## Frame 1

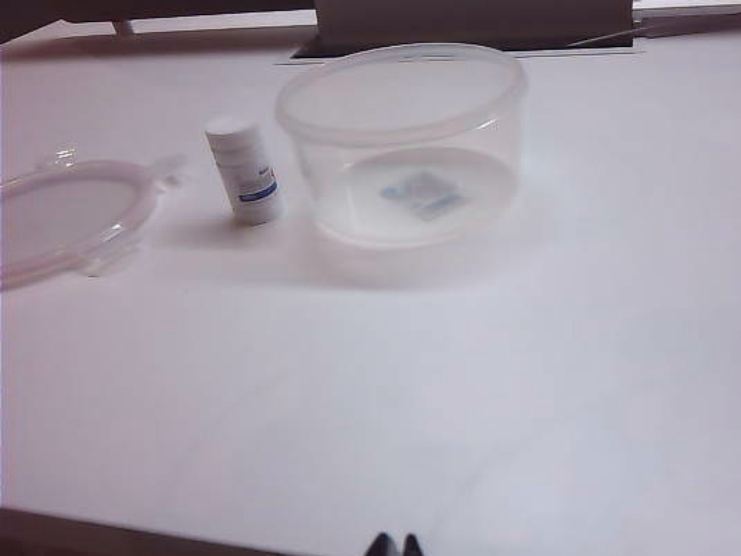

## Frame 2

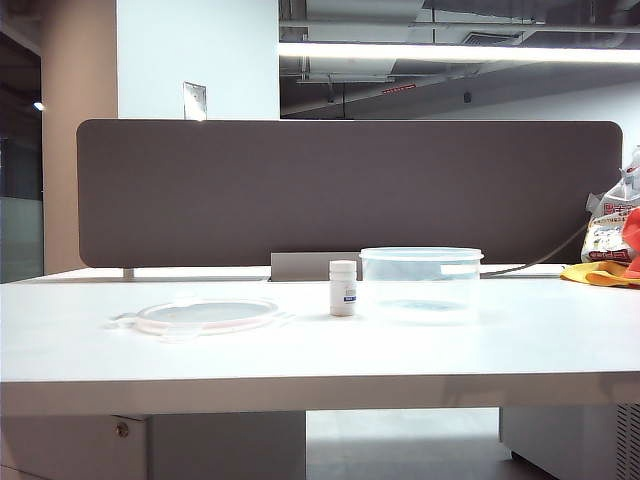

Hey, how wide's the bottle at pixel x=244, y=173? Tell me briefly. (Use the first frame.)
Approximately 0.030 metres.
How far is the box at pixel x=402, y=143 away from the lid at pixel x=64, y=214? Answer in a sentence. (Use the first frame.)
They're about 0.275 metres apart.
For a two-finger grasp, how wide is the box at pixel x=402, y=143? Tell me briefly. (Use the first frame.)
Maybe 0.129 metres.
